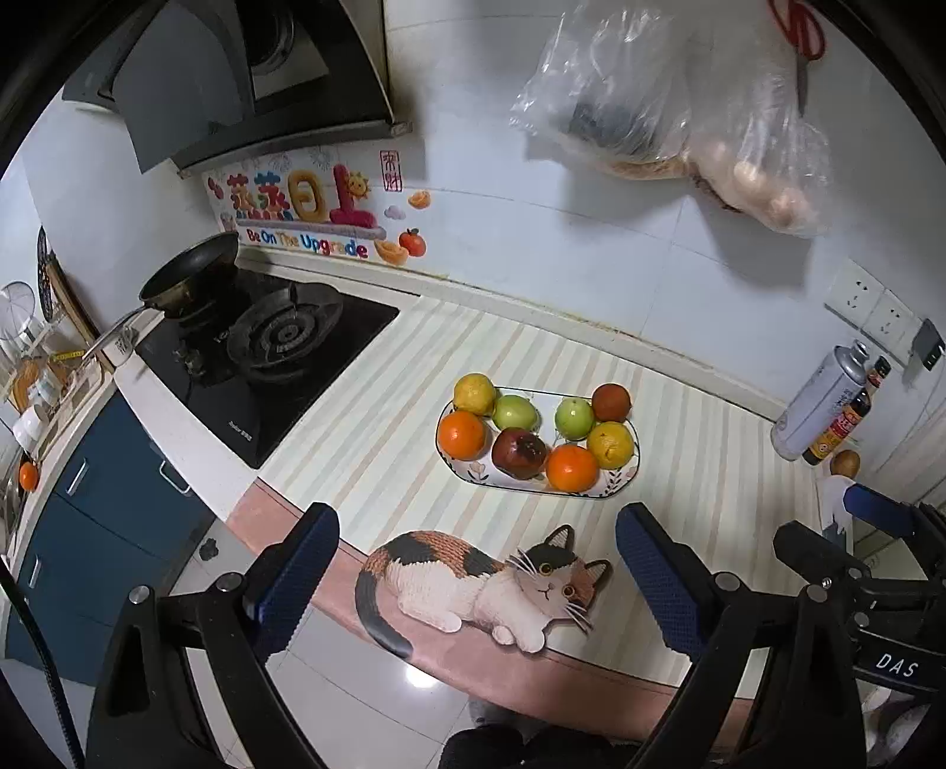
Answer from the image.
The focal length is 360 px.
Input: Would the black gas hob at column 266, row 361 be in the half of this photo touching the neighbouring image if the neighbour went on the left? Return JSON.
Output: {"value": "yes"}
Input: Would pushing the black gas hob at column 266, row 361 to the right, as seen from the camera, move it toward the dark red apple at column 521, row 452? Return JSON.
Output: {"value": "yes"}
